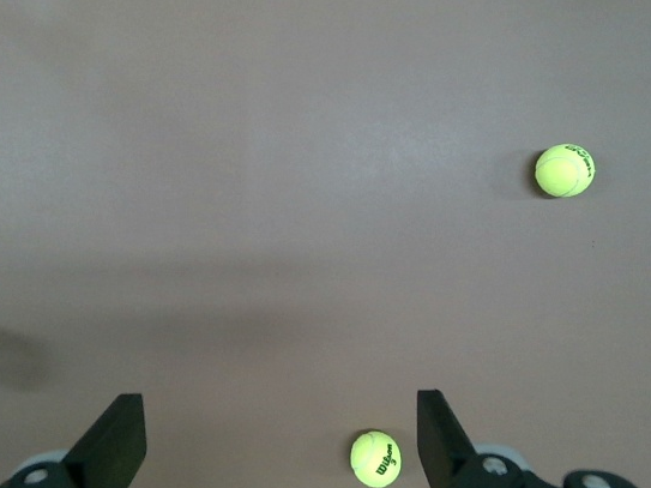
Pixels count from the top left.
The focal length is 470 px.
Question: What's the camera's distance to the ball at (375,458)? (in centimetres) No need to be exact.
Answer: 61 cm

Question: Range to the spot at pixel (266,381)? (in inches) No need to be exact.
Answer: 26 in

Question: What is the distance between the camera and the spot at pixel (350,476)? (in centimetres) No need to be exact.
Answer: 68 cm

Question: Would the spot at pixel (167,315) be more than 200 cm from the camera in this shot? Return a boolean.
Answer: false

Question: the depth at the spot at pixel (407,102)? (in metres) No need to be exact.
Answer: 0.61 m

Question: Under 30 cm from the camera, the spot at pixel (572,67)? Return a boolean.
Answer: false

